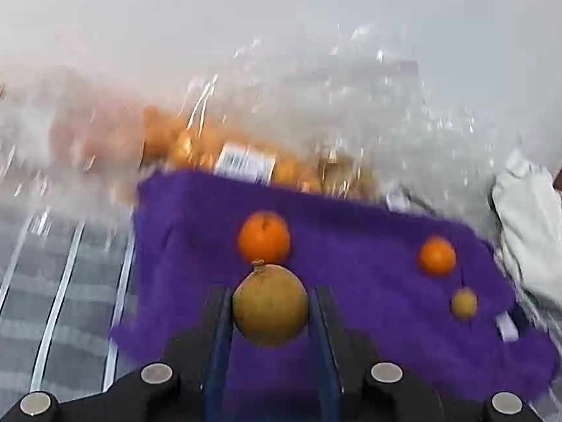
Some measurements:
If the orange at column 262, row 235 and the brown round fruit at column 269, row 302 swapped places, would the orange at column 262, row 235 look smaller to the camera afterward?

no

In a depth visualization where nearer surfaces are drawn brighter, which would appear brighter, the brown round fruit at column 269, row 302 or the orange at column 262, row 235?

the brown round fruit

